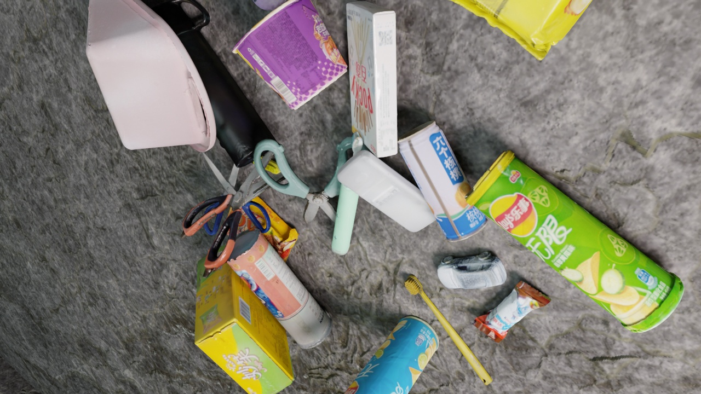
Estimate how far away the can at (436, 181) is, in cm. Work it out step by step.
Edges: (413, 128), (469, 237)
True span parallel to the image plane ~ 14.1 cm
Span in pixels = sqrt((469 - 413)**2 + (237 - 128)**2) = 123 px
Focal length ~ 500 px
Depth = focal length * true span / span in pixels = 500 * 14.1 / 123 = 57.3 cm
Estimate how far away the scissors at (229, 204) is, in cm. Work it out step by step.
Edges: (204, 152), (204, 276)
True span parallel to the image plane ~ 18.5 cm
Span in pixels = 276 - 152 = 124 px
Depth = focal length * true span / span in pixels = 500 * 18.5 / 124 = 74.6 cm
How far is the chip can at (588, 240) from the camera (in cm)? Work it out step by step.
Edges: (483, 175), (669, 315)
True span parallel to the image plane ~ 23.9 cm
Span in pixels = sqrt((669 - 483)**2 + (315 - 175)**2) = 233 px
Depth = focal length * true span / span in pixels = 500 * 23.9 / 233 = 51.3 cm
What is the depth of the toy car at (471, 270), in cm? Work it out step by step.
Edges: (437, 276), (504, 267)
True span parallel to the image plane ~ 8.5 cm
Span in pixels = sqrt((504 - 437)**2 + (276 - 267)**2) = 68 px
Depth = focal length * true span / span in pixels = 500 * 8.5 / 68 = 62.5 cm
